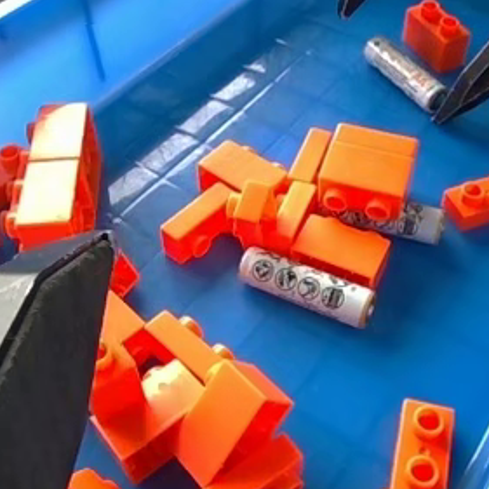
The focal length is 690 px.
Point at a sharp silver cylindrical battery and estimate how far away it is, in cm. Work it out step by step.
Position in the image: (336, 298)
Endpoints: (240, 262), (372, 312)
Span in pixels = sqrt((372 - 240)^2 + (312 - 262)^2) = 141 px
Actual span: about 4.5 cm
Depth = focal length * actual span / span in pixels = 690 * 4.5 / 141 = 22.0 cm
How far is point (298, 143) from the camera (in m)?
0.277
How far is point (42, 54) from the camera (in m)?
0.256
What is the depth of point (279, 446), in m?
0.179
